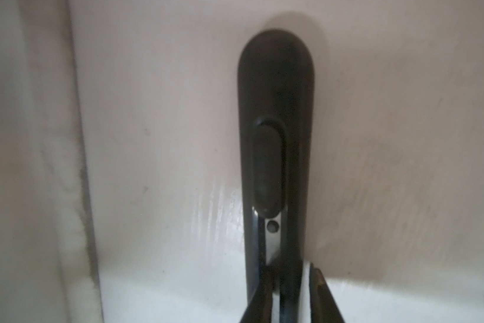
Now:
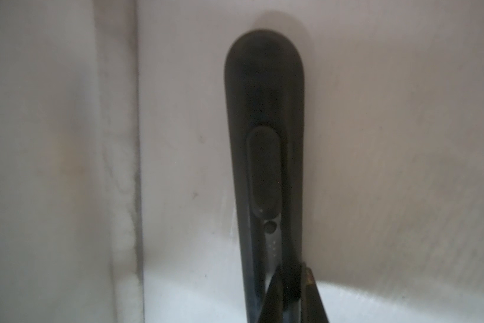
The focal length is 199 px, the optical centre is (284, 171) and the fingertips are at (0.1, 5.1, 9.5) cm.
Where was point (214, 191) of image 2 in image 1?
[165, 185]
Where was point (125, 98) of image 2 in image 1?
[63, 92]
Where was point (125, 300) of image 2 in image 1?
[80, 305]
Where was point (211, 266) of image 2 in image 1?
[169, 261]
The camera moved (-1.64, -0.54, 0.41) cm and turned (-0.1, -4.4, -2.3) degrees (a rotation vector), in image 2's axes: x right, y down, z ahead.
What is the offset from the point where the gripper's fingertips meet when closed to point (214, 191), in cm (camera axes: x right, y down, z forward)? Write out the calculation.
Same point in image 1: (165, 185)
Lens distortion: small
Without the rotation = (165, 185) rotated by (0.1, 4.4, 2.3) degrees = (184, 180)
Parallax in x = 184 − 214 = -30 px
Pixels from centre = 184 − 284 = -100 px
Depth = (focal length × move right − pixels from centre × move ahead) ÷ parallax = (199 × (-1.64) − (-100) × 0.41) ÷ (-30) = (-326.36 − (-41)) ÷ (-30) = -285.36 ÷ (-30) = 9.5 cm
Right of the camera = (x − centre x) × depth ÷ focal length = (214 − 284) × 9.5 ÷ 199 = -3.3 cm
Down from the camera = (y − centre y) × depth ÷ focal length = (191 − 171) × 9.5 ÷ 199 = 1.0 cm
Offset = (right, down, depth) − fingertips = (-3.3, 1.0, 9.5) − (0.1, 5.1, 9.5) = (-3.4, -4.1, 0.0) cm
If I closed now, would that point be between the fingertips? no
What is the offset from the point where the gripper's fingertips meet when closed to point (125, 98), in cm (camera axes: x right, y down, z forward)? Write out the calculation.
Same point in image 1: (63, 92)
Lens distortion: small
Without the rotation = (63, 92) rotated by (0.1, 4.4, 2.3) degrees = (97, 90)
Parallax in x = 97 − 125 = -28 px
Pixels from centre = 97 − 284 = -187 px
Depth = (focal length × move right − pixels from centre × move ahead) ÷ parallax = (199 × (-1.64) − (-187) × 0.41) ÷ (-28) = (-326.36 − (-76.67)) ÷ (-28) = -249.69 ÷ (-28) = 8.9 cm
Right of the camera ≈ -7.1 cm
Down from the camera ≈ -3.0 cm
Offset = (right, down, depth) − fingertips = (-7.1, -3.0, 8.9) − (0.1, 5.1, 9.5) = (-7.2, -8.1, -0.6) cm
If I closed now, would that point be between the fingertips? no
